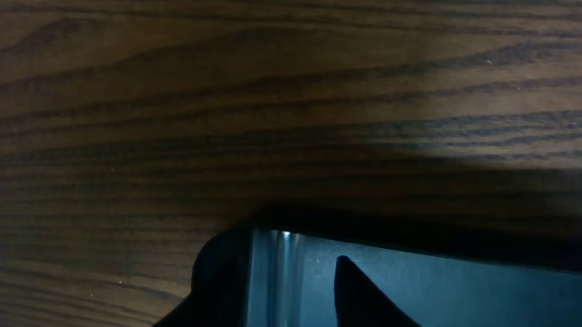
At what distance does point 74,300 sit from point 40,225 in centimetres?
4.4

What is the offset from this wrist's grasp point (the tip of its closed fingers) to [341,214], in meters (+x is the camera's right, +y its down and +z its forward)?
(0.024, -0.014, 0.032)

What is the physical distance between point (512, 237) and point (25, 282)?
24.2 cm

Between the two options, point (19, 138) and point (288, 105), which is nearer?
point (288, 105)

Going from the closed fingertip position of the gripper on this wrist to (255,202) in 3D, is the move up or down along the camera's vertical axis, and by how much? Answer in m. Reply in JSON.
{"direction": "up", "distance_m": 0.019}

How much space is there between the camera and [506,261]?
0.397 feet

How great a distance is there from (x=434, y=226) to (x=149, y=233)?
0.428ft

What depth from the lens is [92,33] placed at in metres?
0.125

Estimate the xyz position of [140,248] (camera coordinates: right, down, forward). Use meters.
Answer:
(-0.071, 0.042, 0.145)

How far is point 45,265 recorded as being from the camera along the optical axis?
156 mm

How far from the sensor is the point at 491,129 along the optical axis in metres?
0.114

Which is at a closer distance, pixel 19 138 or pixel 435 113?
pixel 435 113

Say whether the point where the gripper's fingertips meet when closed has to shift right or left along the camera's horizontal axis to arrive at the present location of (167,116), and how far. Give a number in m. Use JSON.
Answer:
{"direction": "left", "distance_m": 0.051}

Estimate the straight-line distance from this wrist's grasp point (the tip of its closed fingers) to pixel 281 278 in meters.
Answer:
0.044

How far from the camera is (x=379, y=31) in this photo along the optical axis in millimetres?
112

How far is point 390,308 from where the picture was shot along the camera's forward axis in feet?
0.214

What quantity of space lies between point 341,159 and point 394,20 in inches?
2.23

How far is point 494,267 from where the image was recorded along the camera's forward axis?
0.415 ft

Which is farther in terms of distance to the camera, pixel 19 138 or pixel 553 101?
pixel 19 138

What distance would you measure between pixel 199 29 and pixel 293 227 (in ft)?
0.304

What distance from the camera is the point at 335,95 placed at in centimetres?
11.8

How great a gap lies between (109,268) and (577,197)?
0.213 meters

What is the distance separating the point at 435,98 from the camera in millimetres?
114

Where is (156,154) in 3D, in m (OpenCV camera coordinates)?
(-0.058, -0.004, 0.133)

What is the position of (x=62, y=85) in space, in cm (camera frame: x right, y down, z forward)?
(-10.1, -3.6, 13.2)
